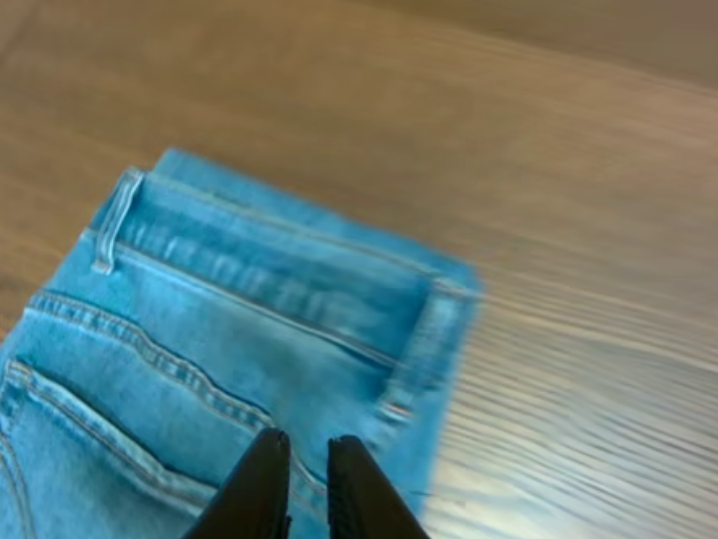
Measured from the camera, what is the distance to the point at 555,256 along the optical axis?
28.8 centimetres

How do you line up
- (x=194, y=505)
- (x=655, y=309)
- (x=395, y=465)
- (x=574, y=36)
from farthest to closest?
(x=574, y=36) → (x=655, y=309) → (x=395, y=465) → (x=194, y=505)

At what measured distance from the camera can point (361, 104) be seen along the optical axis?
1.059ft

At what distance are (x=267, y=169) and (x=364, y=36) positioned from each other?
0.113 meters

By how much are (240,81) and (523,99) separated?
0.574 ft

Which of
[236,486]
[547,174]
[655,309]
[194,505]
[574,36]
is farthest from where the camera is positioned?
[574,36]

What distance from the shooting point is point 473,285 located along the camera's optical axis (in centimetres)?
28.3

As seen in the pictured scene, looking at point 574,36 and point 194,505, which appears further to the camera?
point 574,36

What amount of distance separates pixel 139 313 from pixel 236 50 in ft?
0.610

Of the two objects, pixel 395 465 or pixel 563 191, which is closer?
pixel 395 465

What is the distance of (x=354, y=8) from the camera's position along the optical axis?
0.349m

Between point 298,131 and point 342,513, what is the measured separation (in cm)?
27.3

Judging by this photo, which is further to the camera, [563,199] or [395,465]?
[563,199]

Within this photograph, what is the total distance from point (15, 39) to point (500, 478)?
1.356 feet

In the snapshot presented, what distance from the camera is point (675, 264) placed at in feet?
0.940

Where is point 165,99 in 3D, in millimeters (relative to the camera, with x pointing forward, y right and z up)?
(327, -124, 109)

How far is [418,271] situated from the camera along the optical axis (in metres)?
0.278

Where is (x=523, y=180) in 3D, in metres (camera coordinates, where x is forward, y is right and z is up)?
(0.304, 0.091, 0.050)

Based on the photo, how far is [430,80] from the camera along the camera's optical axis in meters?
0.329

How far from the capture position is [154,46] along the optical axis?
34.2 cm

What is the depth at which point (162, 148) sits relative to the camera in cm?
31.4

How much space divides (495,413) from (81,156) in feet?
0.925

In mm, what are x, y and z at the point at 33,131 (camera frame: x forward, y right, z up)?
(320, -210, 89)
